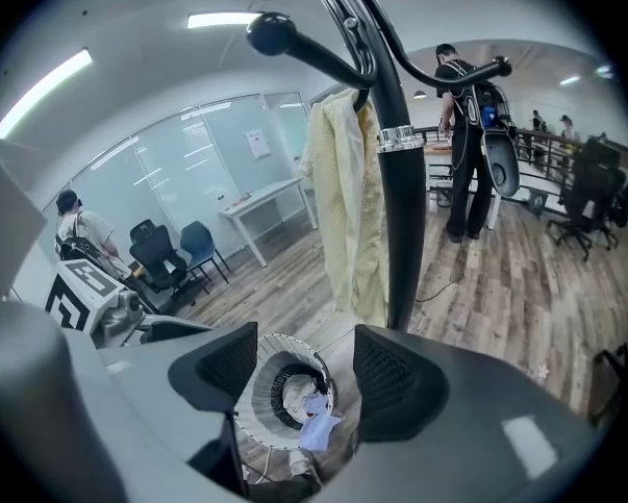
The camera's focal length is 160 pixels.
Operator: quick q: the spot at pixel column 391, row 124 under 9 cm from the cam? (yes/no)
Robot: no
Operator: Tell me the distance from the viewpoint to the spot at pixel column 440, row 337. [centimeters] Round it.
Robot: 68 cm
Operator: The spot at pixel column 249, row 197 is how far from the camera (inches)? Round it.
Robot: 73 in
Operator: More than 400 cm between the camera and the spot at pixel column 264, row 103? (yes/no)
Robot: no
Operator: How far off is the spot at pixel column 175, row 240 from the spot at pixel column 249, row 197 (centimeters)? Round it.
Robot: 127 cm
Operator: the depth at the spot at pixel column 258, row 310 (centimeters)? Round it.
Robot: 128 cm
